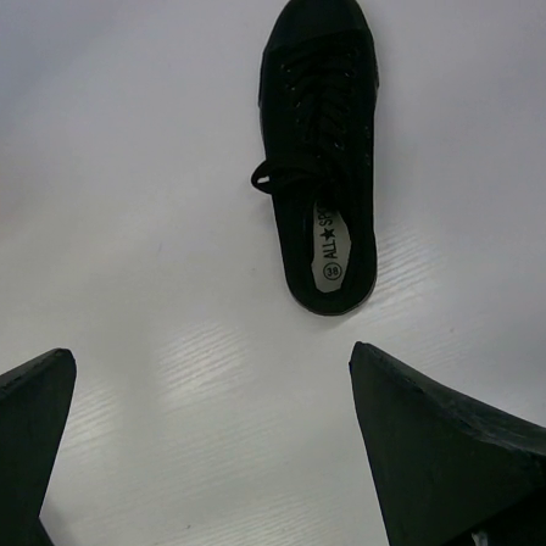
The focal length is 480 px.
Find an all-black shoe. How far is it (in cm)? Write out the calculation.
Pixel: (318, 70)
Edges: (267, 156), (372, 157)
Size in pixels = √((372 − 267)² + (157 − 156)²) = 105 px
Physical size ≈ 7.6 cm
Distance from the camera = focal length × physical size ÷ size in pixels = 480 × 7.6 ÷ 105 = 34.7 cm
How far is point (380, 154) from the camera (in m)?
0.367
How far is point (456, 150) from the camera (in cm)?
35.4
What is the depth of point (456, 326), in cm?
33.9
